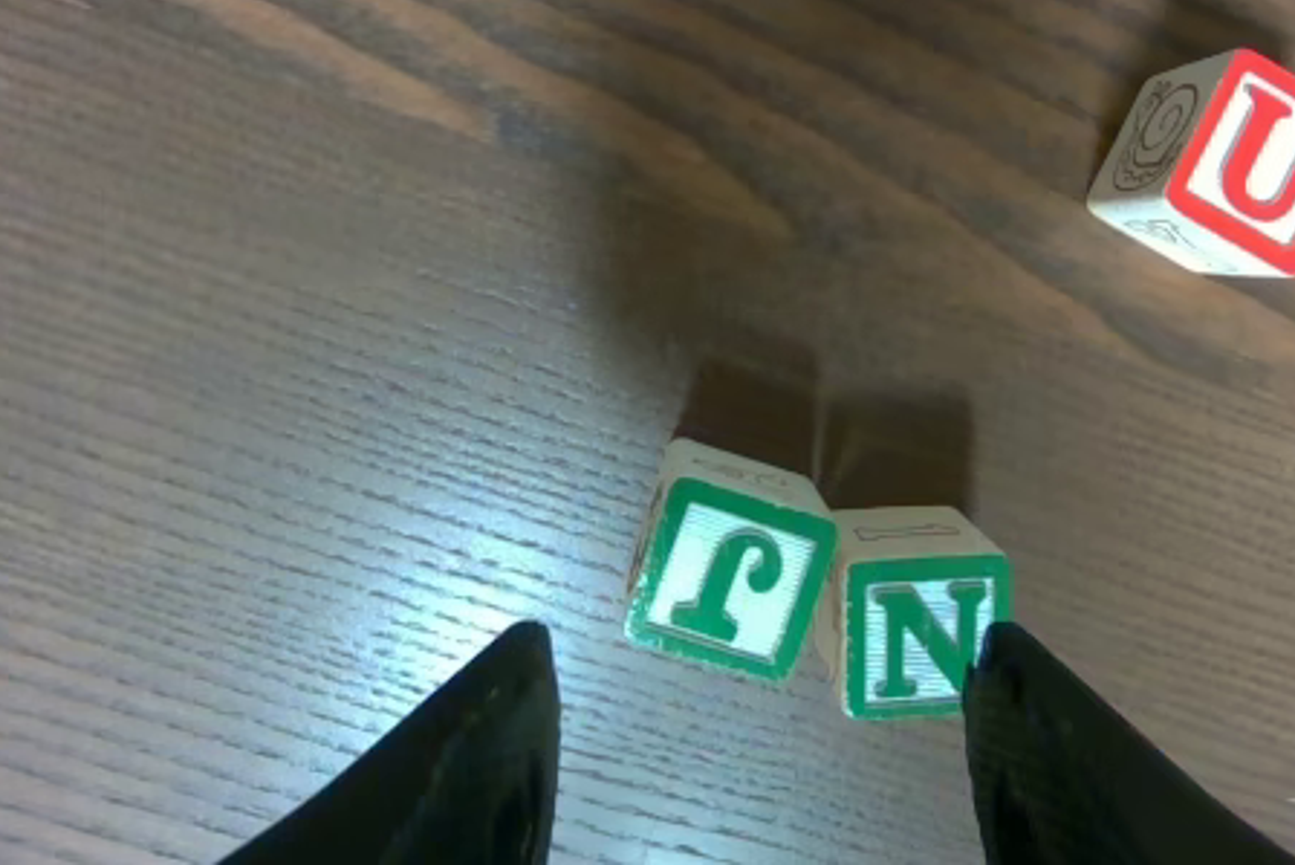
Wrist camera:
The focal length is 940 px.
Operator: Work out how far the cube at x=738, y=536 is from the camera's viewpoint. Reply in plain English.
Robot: The cube at x=738, y=536 sits about 6.2 in away.
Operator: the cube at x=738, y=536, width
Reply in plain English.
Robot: Around 1.2 in across.
